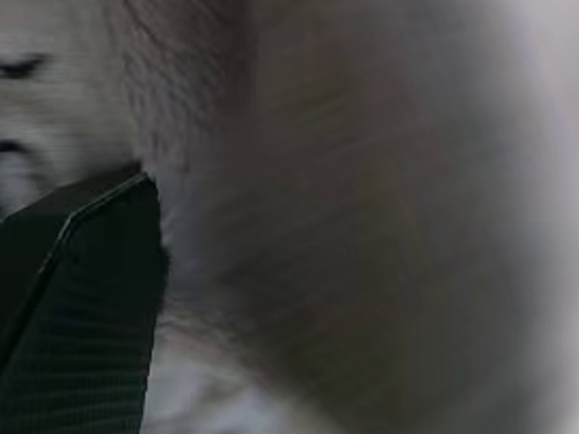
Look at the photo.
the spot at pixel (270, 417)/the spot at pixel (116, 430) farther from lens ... spot at pixel (270, 417)
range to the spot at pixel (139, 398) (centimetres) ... 8.9
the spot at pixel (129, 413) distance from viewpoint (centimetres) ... 8.6
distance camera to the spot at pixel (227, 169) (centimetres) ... 10.1
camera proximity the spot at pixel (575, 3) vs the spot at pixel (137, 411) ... spot at pixel (137, 411)
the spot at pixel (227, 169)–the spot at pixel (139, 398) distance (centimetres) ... 2.8
